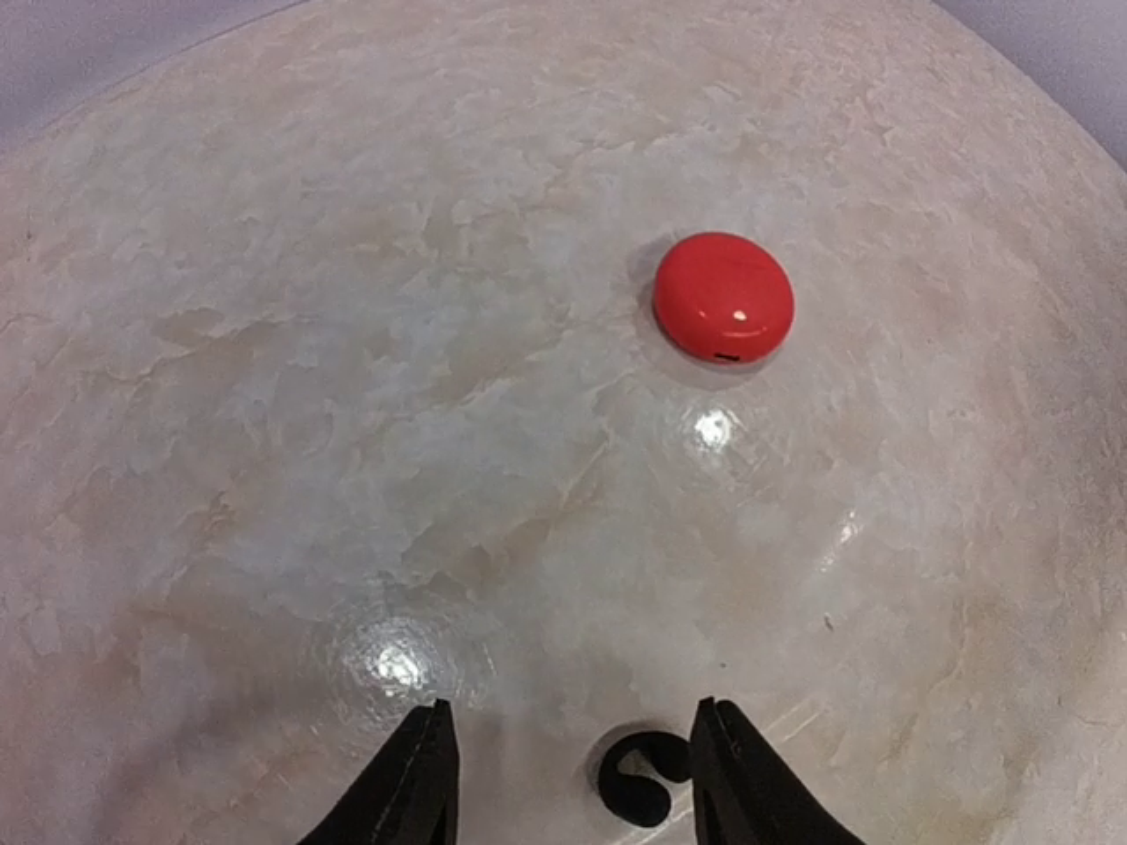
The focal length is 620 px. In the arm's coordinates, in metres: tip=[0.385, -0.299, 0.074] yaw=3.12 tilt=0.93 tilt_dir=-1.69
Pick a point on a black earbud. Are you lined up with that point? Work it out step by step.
Black earbud: pixel (636, 800)
Going straight down, the gripper lands at: (543, 726)
Offset right in the picture: about 0.024 m
Offset up in the picture: about -0.020 m
Picture right, in the arm's axes = (cos(yaw), sin(yaw)) = (cos(3.12), sin(3.12)) = (-1.000, 0.022)
Picture up, in the arm's axes = (-sin(yaw), cos(yaw)) = (-0.022, -1.000)
Move = offset right * picture right + offset up * picture up = 0.024 * (-1.000, 0.022) + (-0.020) * (-0.022, -1.000) = (-0.024, 0.021) m
New position = tip + move = (0.385, -0.299) + (-0.024, 0.021) = (0.361, -0.278) m
Length of the move = sqrt((-0.024)^2 + 0.021^2) = 0.032 m
Lined up (within 0.02 m)? 0.032 >= 0.02, so no
